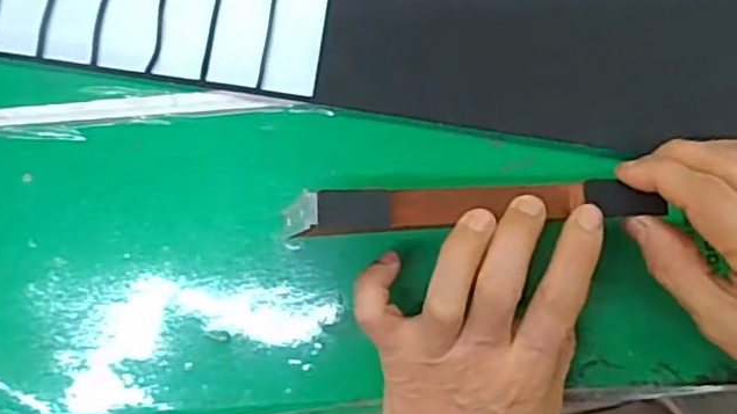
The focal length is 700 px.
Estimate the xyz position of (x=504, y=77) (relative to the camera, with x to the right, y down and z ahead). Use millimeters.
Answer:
(69, -68, 353)

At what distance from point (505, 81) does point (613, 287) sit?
4.39 inches

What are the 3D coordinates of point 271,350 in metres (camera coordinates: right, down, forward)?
(-0.047, 0.066, 0.344)

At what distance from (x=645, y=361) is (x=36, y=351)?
0.29 meters

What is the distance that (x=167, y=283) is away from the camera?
1.122 feet

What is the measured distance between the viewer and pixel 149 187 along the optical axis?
34.6cm

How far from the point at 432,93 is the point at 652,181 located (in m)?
0.12

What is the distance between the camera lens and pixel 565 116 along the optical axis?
1.156 feet

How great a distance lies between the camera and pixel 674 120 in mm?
350

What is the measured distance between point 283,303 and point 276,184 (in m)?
0.06

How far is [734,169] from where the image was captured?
26.7 centimetres

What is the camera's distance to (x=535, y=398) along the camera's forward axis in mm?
299

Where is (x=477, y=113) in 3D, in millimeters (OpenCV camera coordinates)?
(55, -49, 351)

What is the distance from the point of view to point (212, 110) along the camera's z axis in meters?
0.34

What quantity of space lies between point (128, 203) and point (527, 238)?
0.634 feet

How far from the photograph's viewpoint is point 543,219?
0.29m

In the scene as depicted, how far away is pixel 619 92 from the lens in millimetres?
352

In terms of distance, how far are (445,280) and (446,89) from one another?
0.11 meters
